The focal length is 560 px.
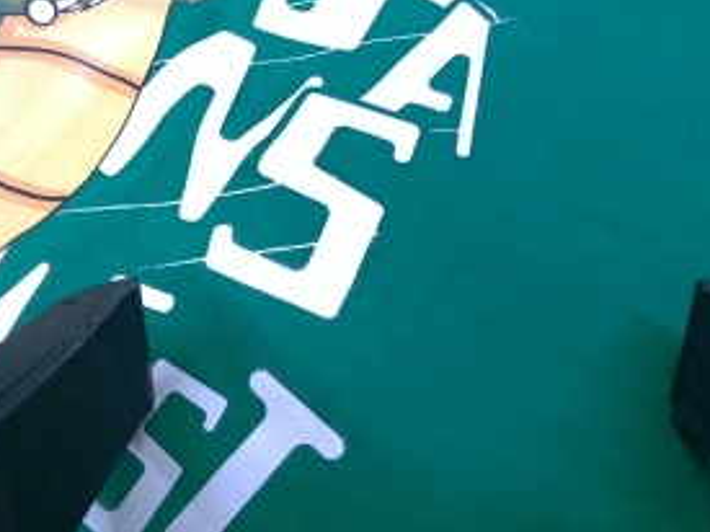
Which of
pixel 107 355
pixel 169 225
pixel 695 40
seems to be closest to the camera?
pixel 107 355

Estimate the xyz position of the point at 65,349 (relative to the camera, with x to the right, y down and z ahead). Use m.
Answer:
(-0.034, 0.010, 0.066)

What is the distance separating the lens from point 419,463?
8.4 centimetres

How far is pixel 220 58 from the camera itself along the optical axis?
0.116 meters

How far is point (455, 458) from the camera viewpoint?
0.085 meters

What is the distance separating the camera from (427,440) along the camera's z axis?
86mm

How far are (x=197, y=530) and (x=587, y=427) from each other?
0.061 metres

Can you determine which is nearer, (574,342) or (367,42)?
(574,342)

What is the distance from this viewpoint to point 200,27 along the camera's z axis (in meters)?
0.120

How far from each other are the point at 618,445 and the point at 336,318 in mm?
48

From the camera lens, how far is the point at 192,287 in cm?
9.5

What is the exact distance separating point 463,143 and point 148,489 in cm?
7.9

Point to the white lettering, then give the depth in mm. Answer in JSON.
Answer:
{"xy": [344, 210], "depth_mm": 100}

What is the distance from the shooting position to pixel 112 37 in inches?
4.71

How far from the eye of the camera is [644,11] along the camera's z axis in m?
0.124

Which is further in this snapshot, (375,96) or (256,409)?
(375,96)

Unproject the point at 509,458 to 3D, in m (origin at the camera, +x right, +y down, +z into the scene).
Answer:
(0.023, 0.029, 0.085)
